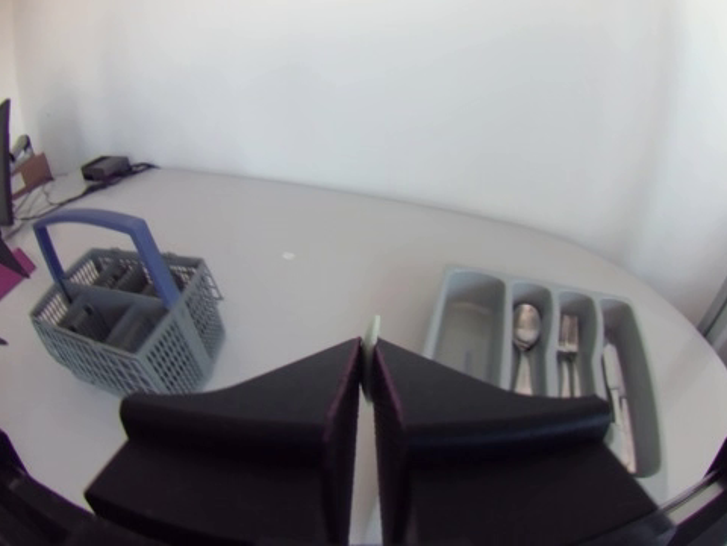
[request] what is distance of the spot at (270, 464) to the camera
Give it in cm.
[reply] 3.9 centimeters or so.
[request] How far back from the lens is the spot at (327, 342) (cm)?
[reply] Close to 42.3 centimeters.
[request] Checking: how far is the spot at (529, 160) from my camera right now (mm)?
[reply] Roughly 583 millimeters from the viewpoint.
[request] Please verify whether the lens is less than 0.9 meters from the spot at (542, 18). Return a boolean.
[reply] true
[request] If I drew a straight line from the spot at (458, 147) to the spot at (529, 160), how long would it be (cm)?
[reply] roughly 14.4 centimeters
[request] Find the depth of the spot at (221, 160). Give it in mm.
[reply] I'd estimate 879 millimeters.
